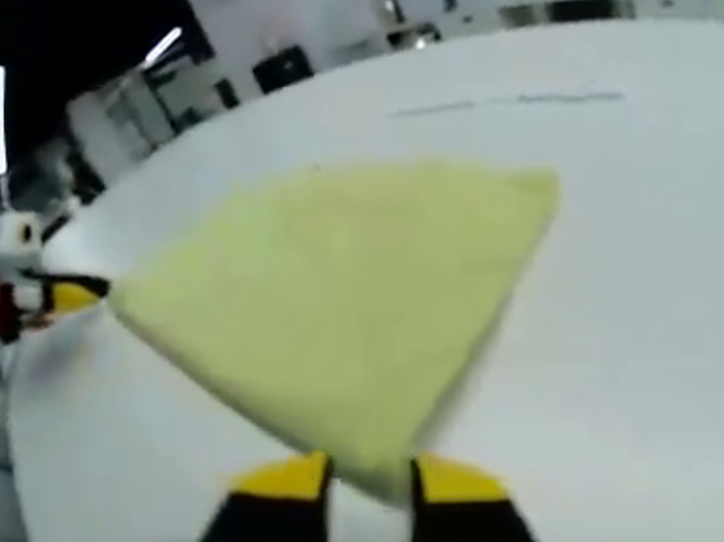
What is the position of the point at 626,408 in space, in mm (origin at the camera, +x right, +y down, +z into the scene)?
(93, 49, 111)

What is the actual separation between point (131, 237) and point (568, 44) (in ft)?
2.565

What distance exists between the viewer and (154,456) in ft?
0.580

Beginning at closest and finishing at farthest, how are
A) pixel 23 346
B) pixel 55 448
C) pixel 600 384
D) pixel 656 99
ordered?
pixel 600 384, pixel 55 448, pixel 656 99, pixel 23 346

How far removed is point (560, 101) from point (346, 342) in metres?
0.326

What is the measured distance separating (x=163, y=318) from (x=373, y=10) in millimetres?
2628

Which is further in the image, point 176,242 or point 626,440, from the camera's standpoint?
point 176,242

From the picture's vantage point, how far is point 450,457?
0.417 ft

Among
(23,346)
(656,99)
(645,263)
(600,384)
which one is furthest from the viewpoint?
(23,346)

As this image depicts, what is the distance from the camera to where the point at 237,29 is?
255.4cm

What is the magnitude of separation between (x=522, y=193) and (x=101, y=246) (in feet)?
2.209

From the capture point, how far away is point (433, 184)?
11.01 inches

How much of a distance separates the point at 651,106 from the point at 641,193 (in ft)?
0.524

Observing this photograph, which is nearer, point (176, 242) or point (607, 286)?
point (607, 286)

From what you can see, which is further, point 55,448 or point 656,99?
point 656,99

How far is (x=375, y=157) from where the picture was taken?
0.377 m

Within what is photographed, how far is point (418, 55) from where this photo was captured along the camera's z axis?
83.6 cm

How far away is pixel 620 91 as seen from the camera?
1.012 ft

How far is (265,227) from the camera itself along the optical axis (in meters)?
0.333

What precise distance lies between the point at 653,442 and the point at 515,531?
71 millimetres

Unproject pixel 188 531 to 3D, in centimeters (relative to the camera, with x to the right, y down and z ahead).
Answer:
(-7.6, 11.4, 13.4)

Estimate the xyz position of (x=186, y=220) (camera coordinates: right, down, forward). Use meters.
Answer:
(-0.228, -0.066, 0.476)

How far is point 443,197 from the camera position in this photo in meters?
0.261
